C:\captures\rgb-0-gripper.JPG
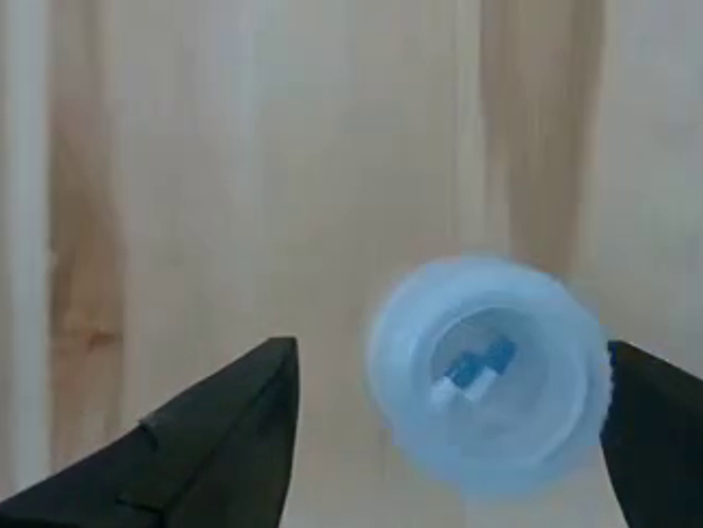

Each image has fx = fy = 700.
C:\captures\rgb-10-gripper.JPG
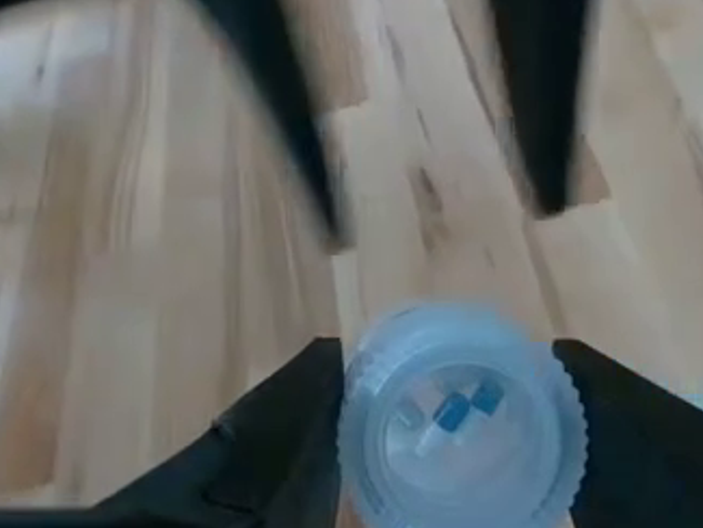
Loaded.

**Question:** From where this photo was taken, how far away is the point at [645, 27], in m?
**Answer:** I'd say 0.362 m.

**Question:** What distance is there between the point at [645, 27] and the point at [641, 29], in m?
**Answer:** It's about 0.003 m.

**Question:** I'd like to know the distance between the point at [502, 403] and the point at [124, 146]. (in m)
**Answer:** 0.369 m

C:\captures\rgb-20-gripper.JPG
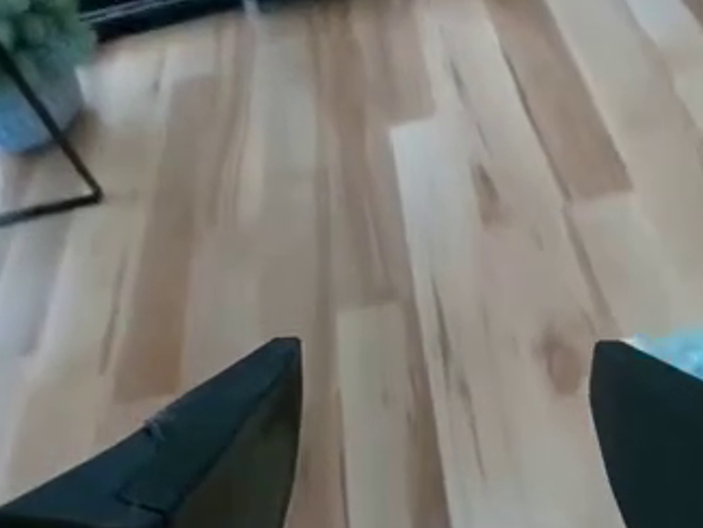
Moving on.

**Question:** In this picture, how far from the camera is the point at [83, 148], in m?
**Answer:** Roughly 0.541 m from the viewpoint.

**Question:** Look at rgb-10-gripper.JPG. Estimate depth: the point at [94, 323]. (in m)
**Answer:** Its depth is about 0.348 m.

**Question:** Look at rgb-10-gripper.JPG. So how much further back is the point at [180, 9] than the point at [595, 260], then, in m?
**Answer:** It's 0.183 m deeper.

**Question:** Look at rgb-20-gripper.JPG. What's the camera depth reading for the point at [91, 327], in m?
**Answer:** About 0.421 m from the camera.

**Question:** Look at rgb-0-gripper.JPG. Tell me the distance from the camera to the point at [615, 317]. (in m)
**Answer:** Approximately 0.154 m.

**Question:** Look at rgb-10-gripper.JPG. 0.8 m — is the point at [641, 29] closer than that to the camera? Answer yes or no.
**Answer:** Yes

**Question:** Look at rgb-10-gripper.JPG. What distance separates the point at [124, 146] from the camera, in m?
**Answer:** Roughly 0.416 m.

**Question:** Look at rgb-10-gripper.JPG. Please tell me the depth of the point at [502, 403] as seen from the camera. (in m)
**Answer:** Somewhere near 0.091 m.

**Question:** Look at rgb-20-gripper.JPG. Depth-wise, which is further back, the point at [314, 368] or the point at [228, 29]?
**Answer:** Probably the point at [228, 29].

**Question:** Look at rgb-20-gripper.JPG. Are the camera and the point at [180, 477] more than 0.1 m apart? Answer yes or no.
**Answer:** No

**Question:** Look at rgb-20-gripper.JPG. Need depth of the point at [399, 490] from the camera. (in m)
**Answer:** Roughly 0.310 m from the viewpoint.

